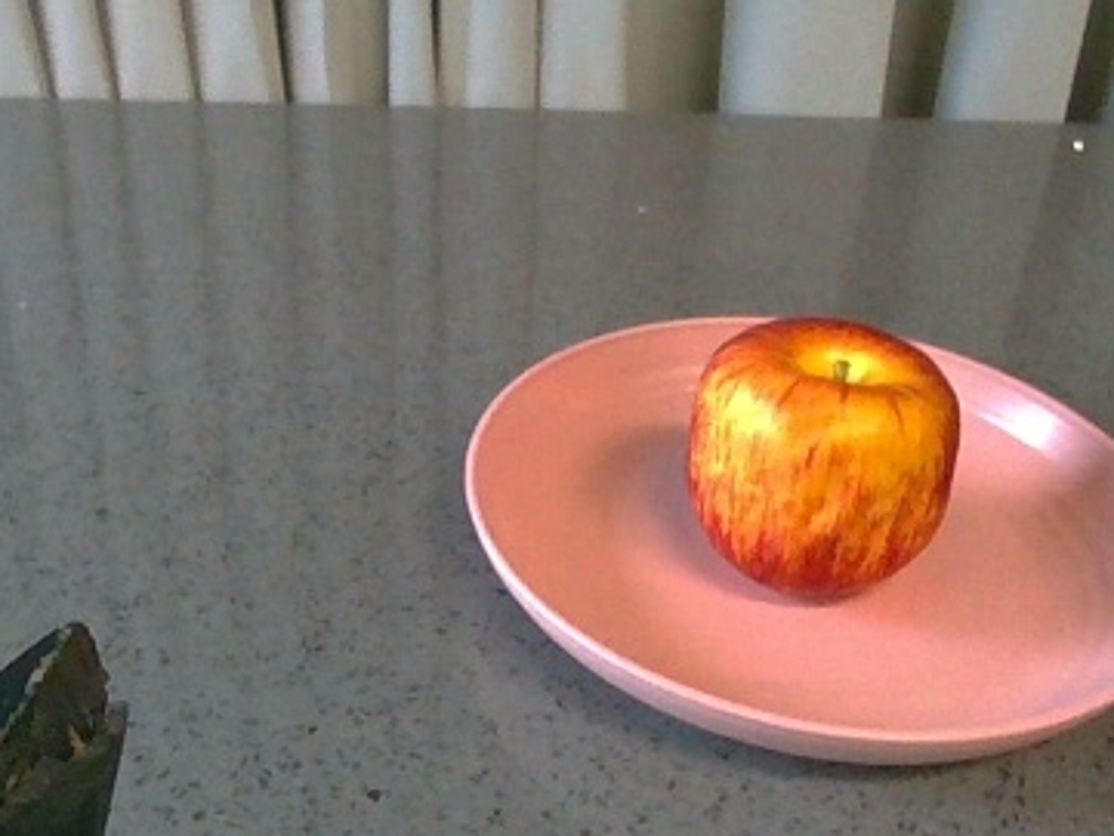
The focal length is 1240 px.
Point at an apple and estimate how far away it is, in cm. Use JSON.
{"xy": [828, 461], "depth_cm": 29.9}
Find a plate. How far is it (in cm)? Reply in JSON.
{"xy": [584, 519], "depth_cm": 36.0}
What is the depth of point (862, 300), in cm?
51.5
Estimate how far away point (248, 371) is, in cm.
45.0
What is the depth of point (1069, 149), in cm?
69.0
